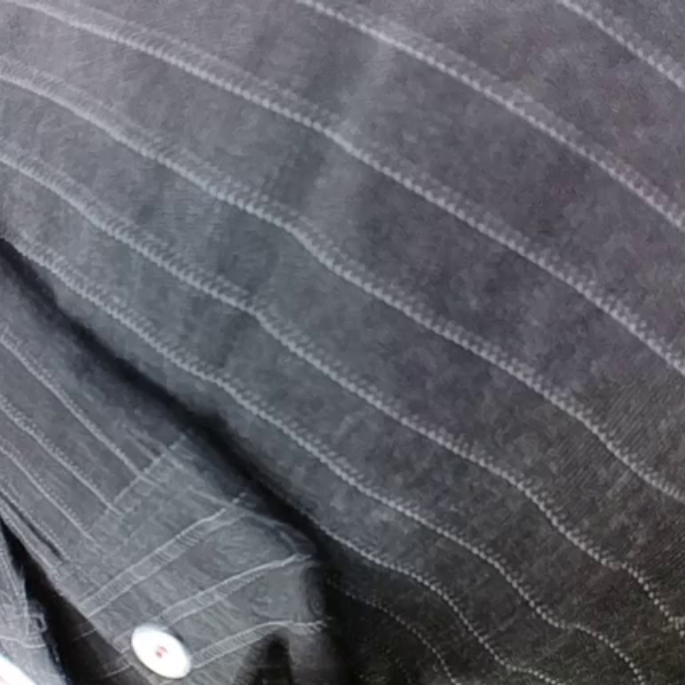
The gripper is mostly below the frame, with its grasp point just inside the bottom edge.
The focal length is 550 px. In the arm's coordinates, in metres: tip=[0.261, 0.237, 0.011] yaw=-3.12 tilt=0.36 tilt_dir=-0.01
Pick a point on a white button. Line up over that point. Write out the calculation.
White button: pixel (160, 652)
Where the gripper would land: (304, 660)
Gap right in the image ≈ -0.037 m
Gap up in the image ≈ -0.019 m
Image right, in the arm's axes = (cos(yaw), sin(yaw)) = (cos(-3.12), sin(-3.12)) = (-1.000, -0.022)
Image up, in the arm's axes = (-sin(yaw), cos(yaw)) = (0.022, -1.000)
Move = gap right · image right + gap up · image up = -0.037 · (-1.000, -0.022) + (-0.019) · (0.022, -1.000) = (0.037, 0.020) m
Goal = tip + move = (0.261, 0.237) + (0.037, 0.020) = (0.298, 0.257) m
Length of the move = √(0.037² + 0.020²) = 0.042 m
Lined up before moving (within 0.02 m)? 0.042 ≥ 0.02, so no
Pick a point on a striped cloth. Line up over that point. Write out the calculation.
Striped cloth: pixel (343, 343)
Where the gripper would land: (304, 660)
Gap right in the image ≈ 0.004 m
Gap up in the image ≈ 0.061 m
Image right, in the arm's axes = (cos(yaw), sin(yaw)) = (cos(-3.12), sin(-3.12)) = (-1.000, -0.022)
Image up, in the arm's axes = (-sin(yaw), cos(yaw)) = (0.022, -1.000)
Move = gap right · image right + gap up · image up = 0.004 · (-1.000, -0.022) + 0.061 · (0.022, -1.000) = (-0.003, -0.061) m
Goal = tip + move = (0.261, 0.237) + (-0.003, -0.061) = (0.258, 0.176) m
Length of the move = √((-0.003)² + (-0.061)²) = 0.061 m
Lined up before moving (within 0.02 m)? 0.061 ≥ 0.02, so no
